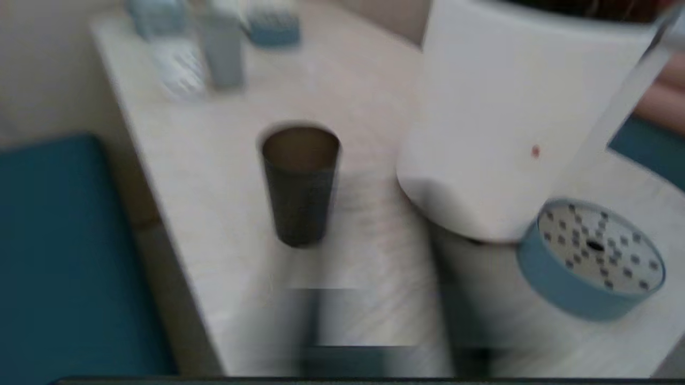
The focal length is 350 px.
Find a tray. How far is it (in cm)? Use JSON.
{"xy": [593, 256], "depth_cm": 34.5}
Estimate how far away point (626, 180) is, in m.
0.530
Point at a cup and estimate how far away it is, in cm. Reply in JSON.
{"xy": [300, 184], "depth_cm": 30.9}
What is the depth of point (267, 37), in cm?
77.9
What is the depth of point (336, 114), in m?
0.600
